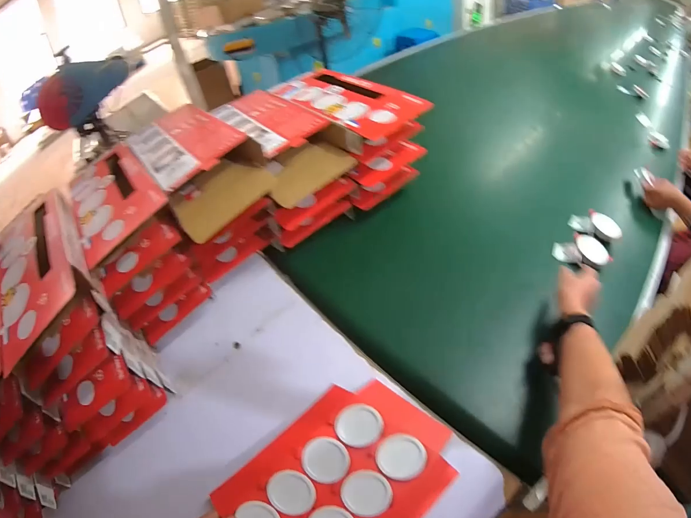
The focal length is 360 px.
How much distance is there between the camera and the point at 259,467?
1.590 ft

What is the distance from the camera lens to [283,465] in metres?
0.485

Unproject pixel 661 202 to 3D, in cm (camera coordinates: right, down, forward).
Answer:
(84.6, -14.2, 66.5)

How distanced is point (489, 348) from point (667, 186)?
708mm

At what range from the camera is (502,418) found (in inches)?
19.94

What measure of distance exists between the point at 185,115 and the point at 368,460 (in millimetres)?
788

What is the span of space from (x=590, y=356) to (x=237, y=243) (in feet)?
2.263

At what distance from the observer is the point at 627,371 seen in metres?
0.432

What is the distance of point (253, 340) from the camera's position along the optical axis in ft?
2.236

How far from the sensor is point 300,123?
695mm

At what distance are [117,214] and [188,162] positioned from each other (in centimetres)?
15.6

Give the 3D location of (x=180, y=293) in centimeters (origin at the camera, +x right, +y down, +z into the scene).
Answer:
(-32.7, 7.1, 65.1)

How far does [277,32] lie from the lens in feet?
6.227

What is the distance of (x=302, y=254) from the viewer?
30.76 inches

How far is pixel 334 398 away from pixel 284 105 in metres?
0.632

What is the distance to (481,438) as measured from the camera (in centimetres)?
48.9

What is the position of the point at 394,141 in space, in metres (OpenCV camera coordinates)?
(0.106, -0.257, 0.745)
